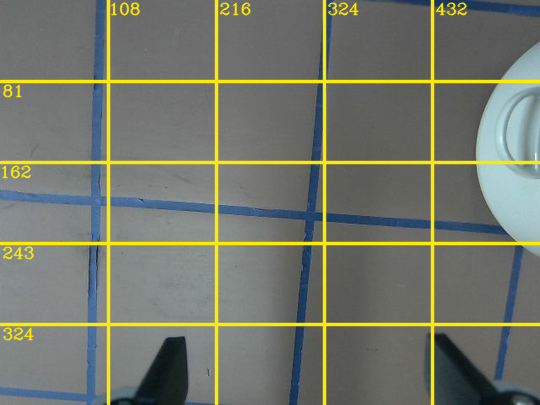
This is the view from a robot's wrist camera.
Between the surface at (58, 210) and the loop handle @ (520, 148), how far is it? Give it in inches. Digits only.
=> 18.2
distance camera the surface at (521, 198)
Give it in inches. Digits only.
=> 13.4
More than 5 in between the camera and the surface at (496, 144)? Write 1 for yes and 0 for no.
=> 1
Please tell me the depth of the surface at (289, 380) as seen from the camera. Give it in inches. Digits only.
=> 18.2
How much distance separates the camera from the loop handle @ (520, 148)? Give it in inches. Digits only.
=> 12.6
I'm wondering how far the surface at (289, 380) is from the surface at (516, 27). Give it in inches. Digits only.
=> 18.5
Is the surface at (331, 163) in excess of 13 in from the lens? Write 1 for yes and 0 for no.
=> 1
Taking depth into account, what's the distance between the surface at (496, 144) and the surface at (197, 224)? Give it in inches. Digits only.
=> 11.9
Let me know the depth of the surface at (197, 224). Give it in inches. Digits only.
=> 17.3
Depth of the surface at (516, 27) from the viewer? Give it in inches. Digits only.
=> 16.4
